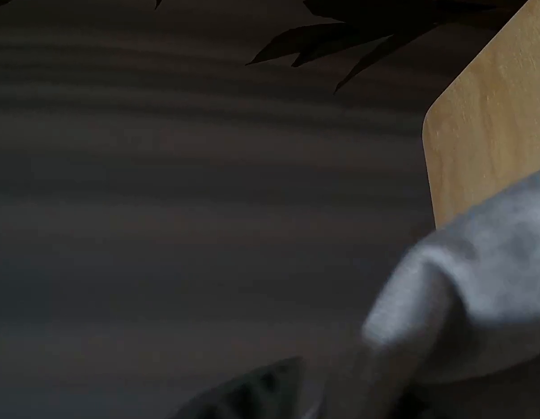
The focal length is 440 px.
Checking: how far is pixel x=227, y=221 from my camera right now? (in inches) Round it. 31 inches
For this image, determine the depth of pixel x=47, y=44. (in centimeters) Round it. 84 centimeters
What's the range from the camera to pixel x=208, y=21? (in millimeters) 931 millimeters
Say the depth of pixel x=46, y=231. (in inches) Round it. 28 inches
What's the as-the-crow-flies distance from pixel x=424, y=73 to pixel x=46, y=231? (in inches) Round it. 34 inches
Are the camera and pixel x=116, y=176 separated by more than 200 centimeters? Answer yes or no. no
